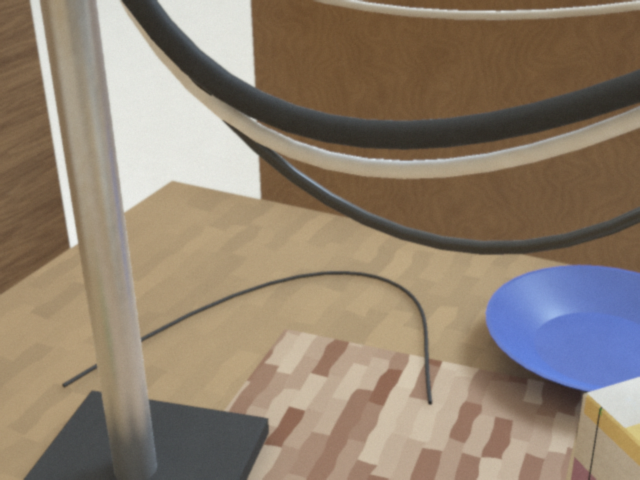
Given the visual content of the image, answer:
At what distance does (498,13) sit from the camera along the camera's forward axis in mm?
355

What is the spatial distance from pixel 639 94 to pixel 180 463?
320mm

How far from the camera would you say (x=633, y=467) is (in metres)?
0.31

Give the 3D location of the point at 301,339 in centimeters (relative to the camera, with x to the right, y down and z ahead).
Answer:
(-1.3, 7.0, 65.8)

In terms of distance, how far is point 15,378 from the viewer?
0.62 meters

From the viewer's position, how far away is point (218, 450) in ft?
1.76

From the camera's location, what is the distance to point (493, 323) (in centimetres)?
63.2

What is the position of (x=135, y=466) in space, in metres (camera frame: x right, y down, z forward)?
(-0.100, 0.123, 0.508)

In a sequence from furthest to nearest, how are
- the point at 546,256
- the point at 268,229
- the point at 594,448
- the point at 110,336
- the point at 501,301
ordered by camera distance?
the point at 546,256 > the point at 268,229 > the point at 501,301 > the point at 110,336 > the point at 594,448

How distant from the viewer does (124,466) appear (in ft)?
1.67

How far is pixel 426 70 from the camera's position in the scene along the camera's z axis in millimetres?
928

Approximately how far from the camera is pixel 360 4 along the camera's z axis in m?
0.37

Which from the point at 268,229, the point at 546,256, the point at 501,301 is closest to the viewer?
the point at 501,301

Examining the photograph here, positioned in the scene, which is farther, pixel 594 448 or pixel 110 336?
pixel 110 336

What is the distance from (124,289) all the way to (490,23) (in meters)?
0.54

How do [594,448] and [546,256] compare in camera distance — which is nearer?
[594,448]

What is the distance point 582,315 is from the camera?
0.67m

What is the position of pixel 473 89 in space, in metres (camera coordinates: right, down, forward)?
(0.149, -0.146, 0.914)

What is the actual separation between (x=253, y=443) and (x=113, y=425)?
0.09m

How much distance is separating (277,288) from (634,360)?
26.4cm

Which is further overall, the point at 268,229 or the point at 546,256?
the point at 546,256

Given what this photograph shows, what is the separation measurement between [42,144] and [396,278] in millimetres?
426

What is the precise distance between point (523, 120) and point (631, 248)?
590 millimetres
